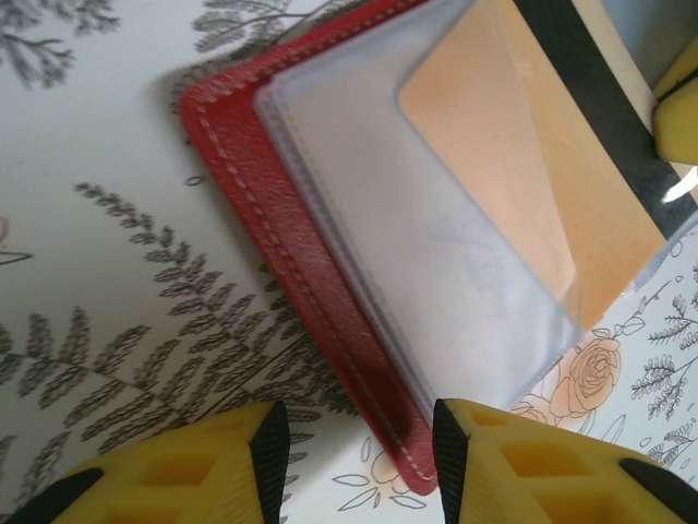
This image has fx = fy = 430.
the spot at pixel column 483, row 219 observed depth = 97 millimetres
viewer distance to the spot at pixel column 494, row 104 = 92 millimetres
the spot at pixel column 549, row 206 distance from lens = 104 millimetres
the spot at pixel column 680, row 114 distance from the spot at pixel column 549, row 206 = 40 millimetres
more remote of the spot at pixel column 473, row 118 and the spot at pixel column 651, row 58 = the spot at pixel column 651, row 58
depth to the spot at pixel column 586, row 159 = 107 millimetres
